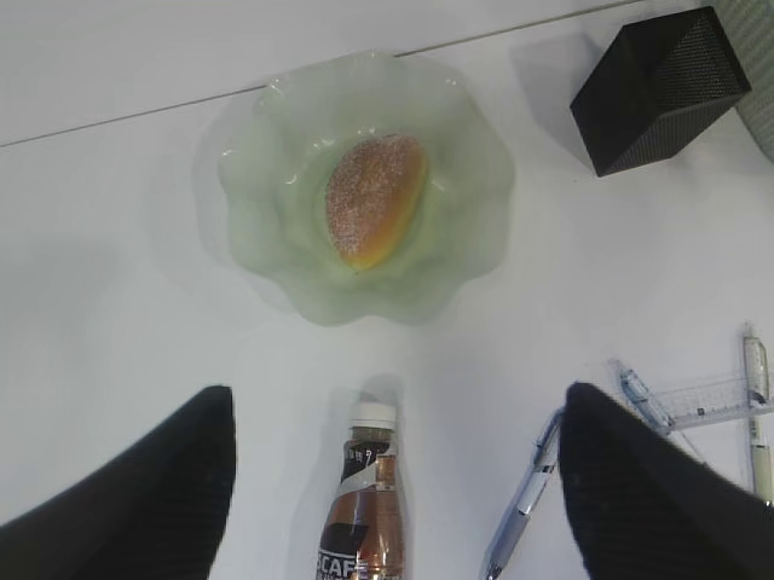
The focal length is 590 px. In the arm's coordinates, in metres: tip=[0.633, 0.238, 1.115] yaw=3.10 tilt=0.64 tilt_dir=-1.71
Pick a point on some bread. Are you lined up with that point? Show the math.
Bread: at (377, 180)
Where the gripper would land if it went straight down: (362, 429)
Error right in the image ≈ 0.007 m
Error up in the image ≈ 0.171 m
Image right, in the arm's axes = (cos(yaw), sin(yaw)) = (cos(3.10), sin(3.10)) = (-0.999, 0.042)
Image up, in the arm's axes = (-sin(yaw), cos(yaw)) = (-0.042, -0.999)
Move = error right × image right + error up × image up = 0.007 × (-0.999, 0.042) + 0.171 × (-0.042, -0.999) = (-0.014, -0.171) m
New position = tip + move = (0.633, 0.238) + (-0.014, -0.171) = (0.619, 0.067) m
Length of the move = √((-0.014)² + (-0.171)²) = 0.172 m
Lined up (within 0.02 m)? 0.172 ≥ 0.02, so no
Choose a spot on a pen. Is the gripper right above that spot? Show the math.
Pen: at (547, 453)
Where the gripper would land if it went straight down: (362, 429)
Error right in the image ≈ 0.138 m
Error up in the image ≈ -0.015 m
Image right, in the arm's axes = (cos(yaw), sin(yaw)) = (cos(3.10), sin(3.10)) = (-0.999, 0.042)
Image up, in the arm's axes = (-sin(yaw), cos(yaw)) = (-0.042, -0.999)
Move = error right × image right + error up × image up = 0.138 × (-0.999, 0.042) + (-0.015) × (-0.042, -0.999) = (-0.137, 0.021) m
New position = tip + move = (0.633, 0.238) + (-0.137, 0.021) = (0.496, 0.259) m
Length of the move = √((-0.137)² + 0.021²) = 0.139 m
Lined up (within 0.02 m)? 0.139 ≥ 0.02, so no
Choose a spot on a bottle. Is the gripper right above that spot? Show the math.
Bottle: at (360, 543)
Where the gripper would land if it went straight down: (362, 429)
Error right in the image ≈ 0.000 m
Error up in the image ≈ -0.068 m
Image right, in the arm's axes = (cos(yaw), sin(yaw)) = (cos(3.10), sin(3.10)) = (-0.999, 0.042)
Image up, in the arm's axes = (-sin(yaw), cos(yaw)) = (-0.042, -0.999)
Move = error right × image right + error up × image up = 0.000 × (-0.999, 0.042) + (-0.068) × (-0.042, -0.999) = (0.003, 0.068) m
New position = tip + move = (0.633, 0.238) + (0.003, 0.068) = (0.636, 0.306) m
Length of the move = √(0.003² + 0.068²) = 0.068 m
Lined up (within 0.02 m)? 0.068 ≥ 0.02, so no
